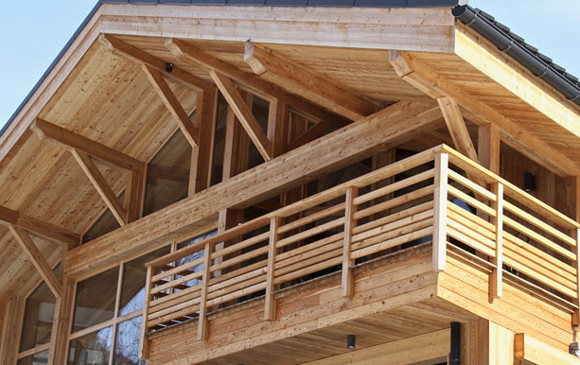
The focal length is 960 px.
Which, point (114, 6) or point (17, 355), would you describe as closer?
point (114, 6)

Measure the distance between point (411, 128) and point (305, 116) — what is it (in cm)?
271

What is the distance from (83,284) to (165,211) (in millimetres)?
2665

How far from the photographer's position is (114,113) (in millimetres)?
14523

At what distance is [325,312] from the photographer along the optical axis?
9.39m

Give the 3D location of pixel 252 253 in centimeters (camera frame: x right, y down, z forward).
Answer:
(-42, 79, 1057)

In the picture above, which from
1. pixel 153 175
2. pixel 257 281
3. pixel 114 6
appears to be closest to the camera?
pixel 257 281

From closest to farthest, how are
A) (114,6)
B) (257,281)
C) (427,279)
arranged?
(427,279), (257,281), (114,6)

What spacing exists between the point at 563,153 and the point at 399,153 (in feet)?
7.13

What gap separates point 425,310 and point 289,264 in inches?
73.4

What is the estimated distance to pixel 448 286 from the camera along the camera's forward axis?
8.44 m

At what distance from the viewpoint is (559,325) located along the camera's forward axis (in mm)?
9569

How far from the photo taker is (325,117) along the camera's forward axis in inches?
502

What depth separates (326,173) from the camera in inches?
454

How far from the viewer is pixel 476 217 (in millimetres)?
8865

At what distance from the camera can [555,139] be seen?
10095 mm

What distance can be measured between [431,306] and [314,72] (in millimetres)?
3405

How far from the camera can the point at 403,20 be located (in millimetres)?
8687

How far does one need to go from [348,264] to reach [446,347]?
49.0 inches

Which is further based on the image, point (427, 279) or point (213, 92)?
point (213, 92)

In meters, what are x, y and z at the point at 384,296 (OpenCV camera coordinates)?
(0.87, 1.05, 8.82)

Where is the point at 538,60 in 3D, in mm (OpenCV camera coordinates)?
(2297, -1122, 8888)
